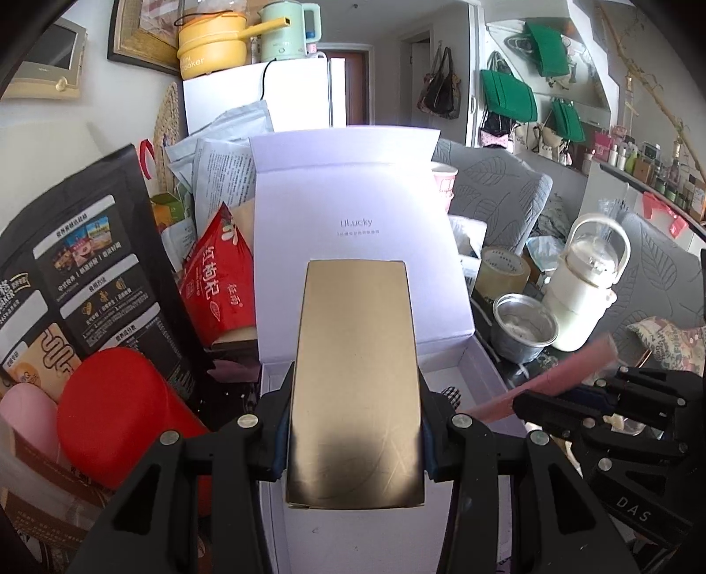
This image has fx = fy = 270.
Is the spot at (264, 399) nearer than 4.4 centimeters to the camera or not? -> no
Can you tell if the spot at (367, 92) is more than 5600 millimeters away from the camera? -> no
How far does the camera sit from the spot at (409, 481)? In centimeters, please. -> 7.1 centimeters
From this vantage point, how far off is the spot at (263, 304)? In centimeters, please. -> 25.3 centimeters
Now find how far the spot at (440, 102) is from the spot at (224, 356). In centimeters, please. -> 216.6 centimeters
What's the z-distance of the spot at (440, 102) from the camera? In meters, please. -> 1.562 meters
